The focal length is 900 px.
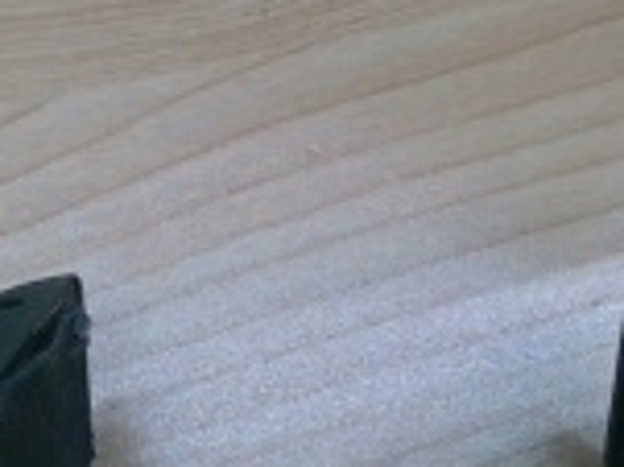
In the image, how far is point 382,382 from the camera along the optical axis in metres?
0.111

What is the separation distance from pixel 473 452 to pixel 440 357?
13 millimetres

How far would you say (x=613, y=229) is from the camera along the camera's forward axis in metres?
0.126

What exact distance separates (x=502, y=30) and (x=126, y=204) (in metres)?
0.066

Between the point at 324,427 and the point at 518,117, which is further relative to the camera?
the point at 518,117

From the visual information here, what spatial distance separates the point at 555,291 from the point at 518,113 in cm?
3.0

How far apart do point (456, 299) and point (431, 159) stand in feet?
0.076

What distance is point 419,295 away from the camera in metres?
0.118

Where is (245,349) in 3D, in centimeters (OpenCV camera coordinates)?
(-0.8, 1.5, 11.3)

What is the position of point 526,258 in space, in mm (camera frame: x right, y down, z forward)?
(29, 4, 122)

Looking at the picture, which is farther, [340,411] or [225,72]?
[225,72]

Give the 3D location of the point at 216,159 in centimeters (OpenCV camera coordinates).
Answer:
(-1.4, -1.0, 12.9)

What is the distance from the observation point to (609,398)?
11.1 centimetres

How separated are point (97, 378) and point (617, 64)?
9.2 cm

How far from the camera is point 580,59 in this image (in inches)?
5.63

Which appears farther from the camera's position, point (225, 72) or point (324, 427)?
point (225, 72)

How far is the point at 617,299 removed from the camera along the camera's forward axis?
0.119 metres

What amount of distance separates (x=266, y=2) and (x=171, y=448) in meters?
0.076

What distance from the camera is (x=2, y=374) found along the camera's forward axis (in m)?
0.071

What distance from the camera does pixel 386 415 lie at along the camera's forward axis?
0.109 meters

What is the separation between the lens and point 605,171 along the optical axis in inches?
5.17
